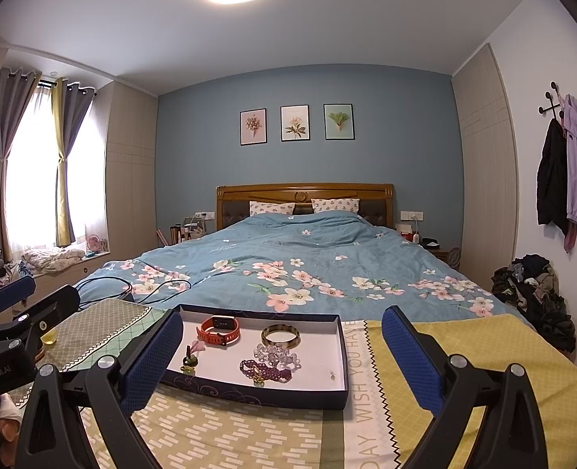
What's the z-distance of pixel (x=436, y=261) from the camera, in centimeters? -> 108
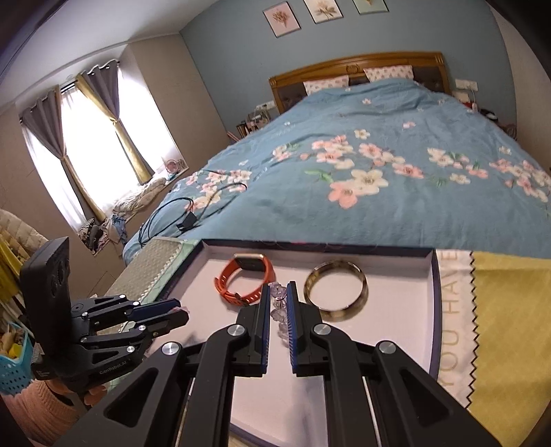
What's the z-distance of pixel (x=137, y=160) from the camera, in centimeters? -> 194
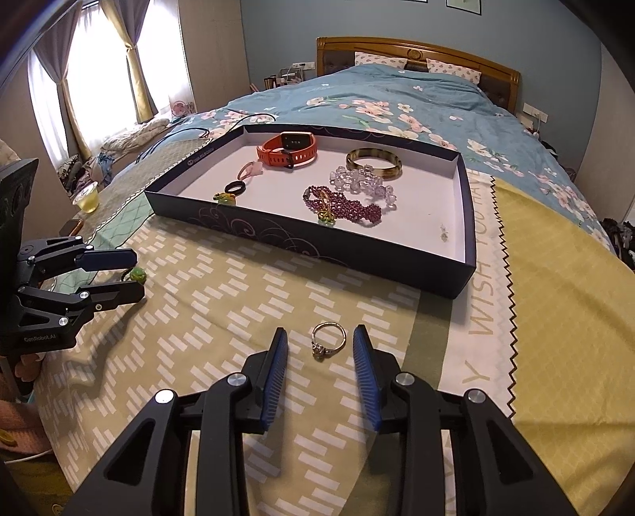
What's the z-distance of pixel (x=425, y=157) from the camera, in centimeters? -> 24
